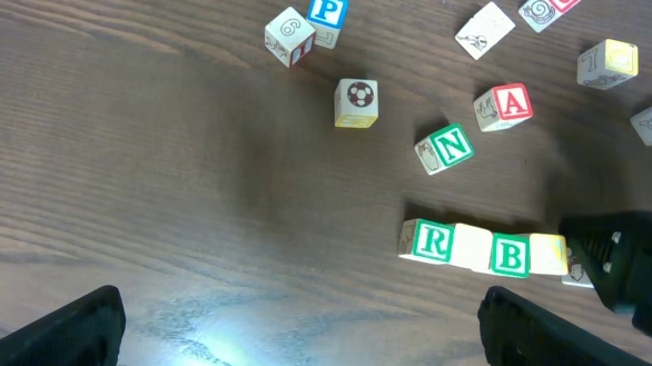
Tell me which way, left or right, the TCP should go for the pale yellow-faced cube @ (356, 91).
Right.
To line the tool tip up with the blue-lettered cube @ (329, 6), do you move up or down in the image?
Up.
Please estimate how far the pale yellow-faced cube @ (356, 91) lies ahead of the gripper tips along its pointing axis. In centimetres, please. Round it. Spell it out.
Twenty-one centimetres.
Would the blue-lettered cube @ (329, 6) remain out ahead of the end effector after it moves 12 centimetres forward?
Yes.
Left of the end effector or right of it, where's the blue-lettered cube @ (329, 6)?
Right.
